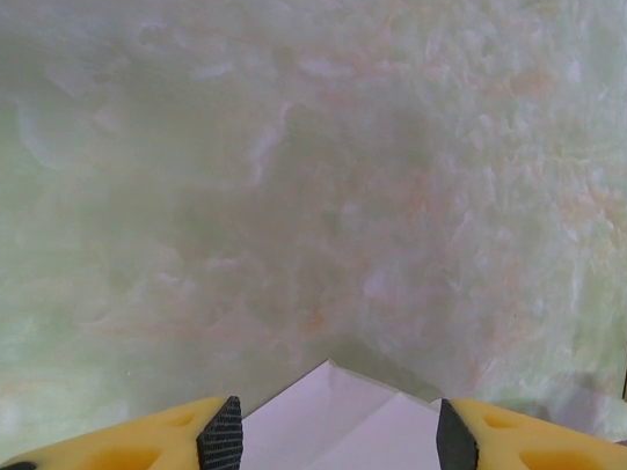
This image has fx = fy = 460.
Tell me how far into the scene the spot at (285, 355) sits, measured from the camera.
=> 221 mm.
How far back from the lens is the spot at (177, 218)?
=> 187 mm.
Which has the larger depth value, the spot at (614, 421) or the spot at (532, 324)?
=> The spot at (614, 421).
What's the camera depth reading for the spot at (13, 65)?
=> 153 mm.
